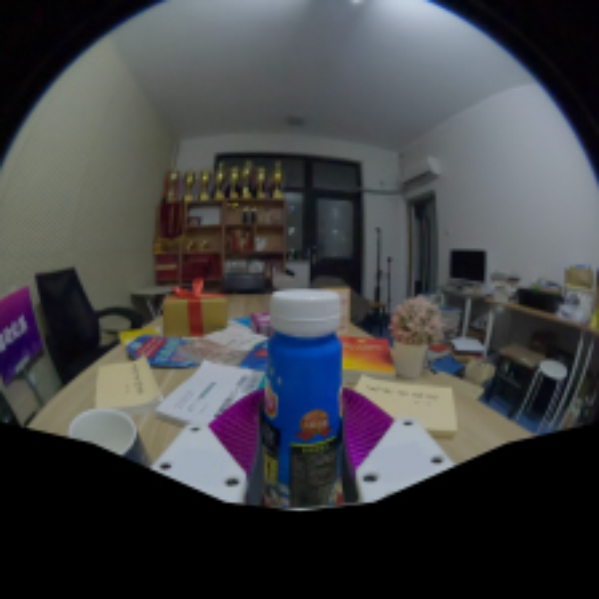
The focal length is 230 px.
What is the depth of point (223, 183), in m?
2.933
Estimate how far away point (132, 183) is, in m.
1.810
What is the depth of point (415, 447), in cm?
7.2
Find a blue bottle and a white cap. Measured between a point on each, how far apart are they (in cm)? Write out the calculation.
Blue bottle: pixel (303, 402), depth ≈ 9.5 cm
White cap: pixel (306, 314), depth ≈ 9.4 cm
Offset across the image ≈ 3.9 cm
Depth offset = 9.5 − 9.4 = 0.1 cm
Total distance = √(offset across the image² + depth offset²) = √(3.9² + 0.1²) = 3.9 cm
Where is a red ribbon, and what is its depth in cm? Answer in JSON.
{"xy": [196, 311], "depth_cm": 64.5}
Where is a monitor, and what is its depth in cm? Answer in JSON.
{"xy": [469, 268], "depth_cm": 209.5}
